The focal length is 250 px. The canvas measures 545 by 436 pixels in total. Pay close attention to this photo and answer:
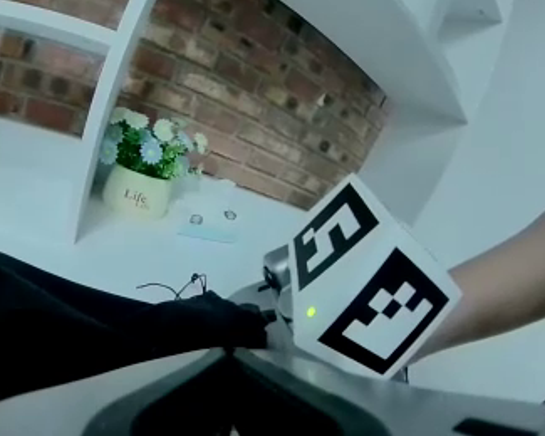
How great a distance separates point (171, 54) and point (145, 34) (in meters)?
0.071

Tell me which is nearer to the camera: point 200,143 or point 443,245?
point 200,143

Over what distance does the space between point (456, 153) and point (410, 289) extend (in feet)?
2.193

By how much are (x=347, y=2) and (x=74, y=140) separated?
56.3 centimetres

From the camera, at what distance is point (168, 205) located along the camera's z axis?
0.449m

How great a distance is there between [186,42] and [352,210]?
549mm

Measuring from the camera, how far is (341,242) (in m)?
0.117

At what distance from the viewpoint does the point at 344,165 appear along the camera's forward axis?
854 mm

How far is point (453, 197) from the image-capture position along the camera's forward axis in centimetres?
58.5

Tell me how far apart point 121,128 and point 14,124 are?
0.766ft

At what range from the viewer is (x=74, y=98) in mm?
400

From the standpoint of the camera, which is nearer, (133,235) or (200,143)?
(133,235)

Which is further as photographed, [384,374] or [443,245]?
[443,245]

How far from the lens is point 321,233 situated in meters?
0.138

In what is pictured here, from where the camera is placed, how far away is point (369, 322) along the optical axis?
0.102 m

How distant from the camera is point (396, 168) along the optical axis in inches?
27.99

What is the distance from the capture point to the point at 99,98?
0.688ft

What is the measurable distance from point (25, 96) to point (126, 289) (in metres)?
0.483

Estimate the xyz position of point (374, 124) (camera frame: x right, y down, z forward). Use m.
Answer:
(0.354, -0.316, 0.833)

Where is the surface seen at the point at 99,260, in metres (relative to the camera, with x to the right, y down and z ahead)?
(-0.217, 0.054, 0.271)

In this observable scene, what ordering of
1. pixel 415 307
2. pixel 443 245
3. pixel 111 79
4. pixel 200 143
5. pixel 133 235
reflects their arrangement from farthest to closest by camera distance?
pixel 443 245
pixel 200 143
pixel 133 235
pixel 111 79
pixel 415 307

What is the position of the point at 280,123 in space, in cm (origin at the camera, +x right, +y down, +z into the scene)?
(2.7, -25.7, 66.8)

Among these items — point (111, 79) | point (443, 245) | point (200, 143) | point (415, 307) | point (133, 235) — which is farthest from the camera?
point (443, 245)
